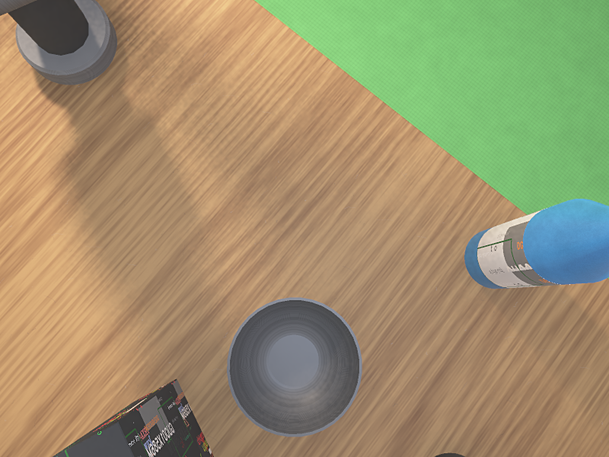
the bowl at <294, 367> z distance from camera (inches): 23
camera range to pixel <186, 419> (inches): 21
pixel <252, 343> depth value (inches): 22
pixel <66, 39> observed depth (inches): 22
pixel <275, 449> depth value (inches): 22
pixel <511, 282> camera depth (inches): 21
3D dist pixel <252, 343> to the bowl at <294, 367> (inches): 2
